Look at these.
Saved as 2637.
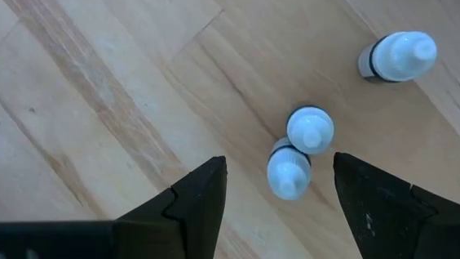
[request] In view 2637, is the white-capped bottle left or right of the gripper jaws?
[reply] Right
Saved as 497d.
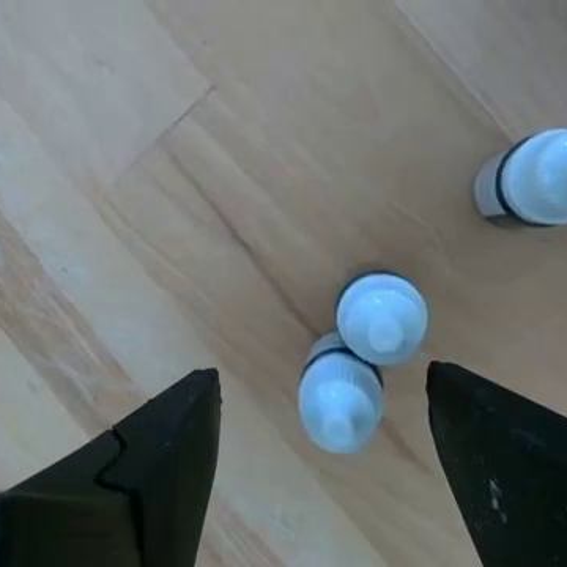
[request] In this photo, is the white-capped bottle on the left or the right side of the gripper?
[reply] Right
